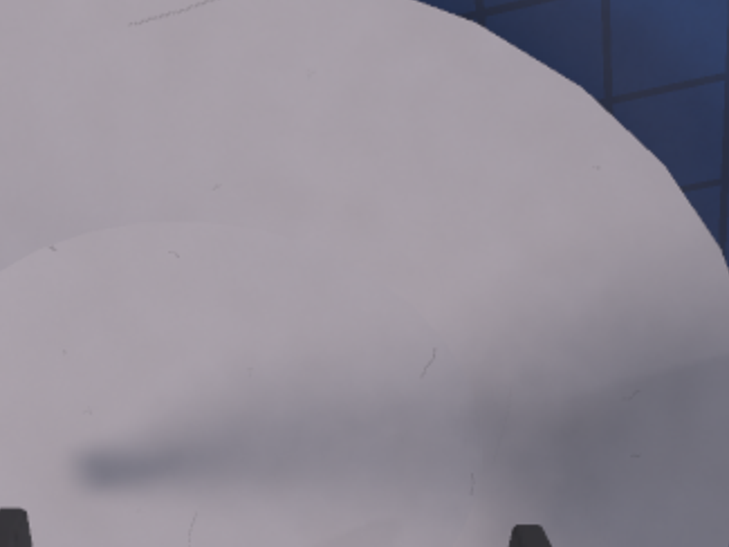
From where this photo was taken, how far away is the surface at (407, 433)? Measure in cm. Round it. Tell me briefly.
Maybe 13 cm.
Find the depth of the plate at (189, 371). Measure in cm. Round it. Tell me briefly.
Close to 12 cm.
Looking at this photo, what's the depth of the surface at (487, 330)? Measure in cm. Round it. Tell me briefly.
It's roughly 12 cm from the lens.
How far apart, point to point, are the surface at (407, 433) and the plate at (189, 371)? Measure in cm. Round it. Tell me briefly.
They're about 4 cm apart.
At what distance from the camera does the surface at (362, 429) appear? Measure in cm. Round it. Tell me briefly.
13 cm.
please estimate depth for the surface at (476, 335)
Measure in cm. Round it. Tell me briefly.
I'd estimate 12 cm.
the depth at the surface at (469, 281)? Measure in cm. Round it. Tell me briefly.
Around 11 cm.
